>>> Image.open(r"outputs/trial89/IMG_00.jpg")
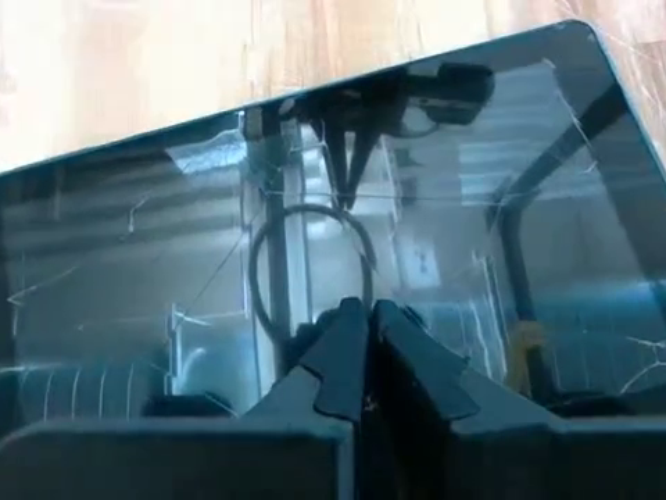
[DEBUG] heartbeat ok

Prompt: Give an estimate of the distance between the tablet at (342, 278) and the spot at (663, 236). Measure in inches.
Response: 3.6 inches

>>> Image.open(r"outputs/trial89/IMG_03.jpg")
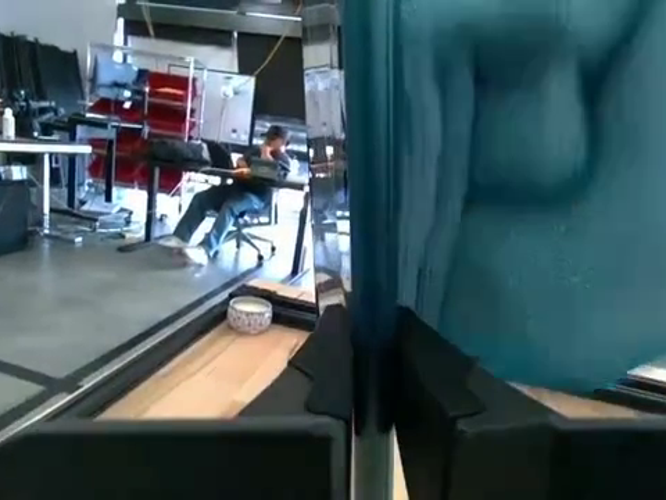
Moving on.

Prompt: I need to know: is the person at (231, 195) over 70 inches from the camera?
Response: yes

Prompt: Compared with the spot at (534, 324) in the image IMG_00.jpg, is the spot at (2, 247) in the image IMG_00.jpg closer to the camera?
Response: no

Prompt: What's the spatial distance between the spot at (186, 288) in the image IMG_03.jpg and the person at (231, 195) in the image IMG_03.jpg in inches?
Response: 35.6 inches

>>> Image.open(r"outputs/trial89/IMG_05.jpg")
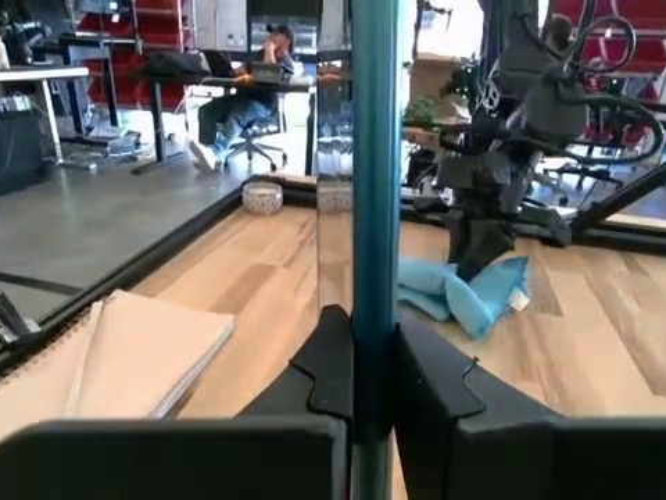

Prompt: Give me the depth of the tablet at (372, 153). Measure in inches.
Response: 3.2 inches

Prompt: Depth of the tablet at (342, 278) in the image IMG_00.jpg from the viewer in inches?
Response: 4.9 inches

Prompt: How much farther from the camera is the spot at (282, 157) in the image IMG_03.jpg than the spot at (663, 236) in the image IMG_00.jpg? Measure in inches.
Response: 134.6 inches

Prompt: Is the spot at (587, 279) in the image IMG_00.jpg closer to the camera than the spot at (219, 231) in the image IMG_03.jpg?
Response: yes

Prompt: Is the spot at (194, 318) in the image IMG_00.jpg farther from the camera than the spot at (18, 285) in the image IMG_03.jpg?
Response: no

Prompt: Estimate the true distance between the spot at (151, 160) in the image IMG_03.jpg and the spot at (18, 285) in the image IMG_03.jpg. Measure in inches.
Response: 53.4 inches

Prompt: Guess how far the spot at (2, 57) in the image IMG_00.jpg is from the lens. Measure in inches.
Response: 6.2 inches

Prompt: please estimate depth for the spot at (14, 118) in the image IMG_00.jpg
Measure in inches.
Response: 6.0 inches

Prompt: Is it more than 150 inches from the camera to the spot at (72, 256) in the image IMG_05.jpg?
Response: no

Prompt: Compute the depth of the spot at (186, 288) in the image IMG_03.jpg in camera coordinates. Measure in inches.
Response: 115.6 inches

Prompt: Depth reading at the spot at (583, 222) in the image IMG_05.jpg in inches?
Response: 25.9 inches

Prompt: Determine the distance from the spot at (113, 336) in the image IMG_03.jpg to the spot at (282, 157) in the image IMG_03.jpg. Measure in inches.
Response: 74.9 inches

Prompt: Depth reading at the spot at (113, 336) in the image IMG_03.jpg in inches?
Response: 86.1 inches

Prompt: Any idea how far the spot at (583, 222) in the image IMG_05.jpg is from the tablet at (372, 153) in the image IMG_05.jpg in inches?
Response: 26.8 inches

